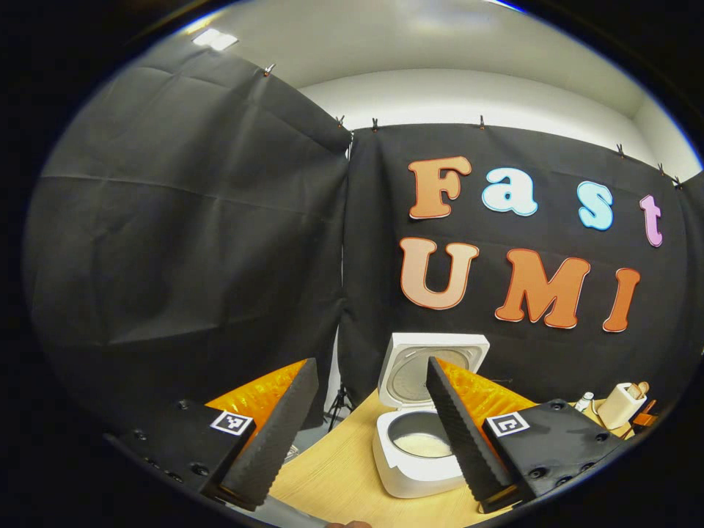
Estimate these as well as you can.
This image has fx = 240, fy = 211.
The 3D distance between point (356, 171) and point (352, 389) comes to 149.2 cm.
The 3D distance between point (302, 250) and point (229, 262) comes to 37.4 cm.
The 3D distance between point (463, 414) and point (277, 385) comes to 9.7 cm.
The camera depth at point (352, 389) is 128.4 cm.
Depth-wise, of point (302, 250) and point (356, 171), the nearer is point (302, 250).
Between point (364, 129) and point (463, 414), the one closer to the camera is point (463, 414).
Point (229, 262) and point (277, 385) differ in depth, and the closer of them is point (277, 385).
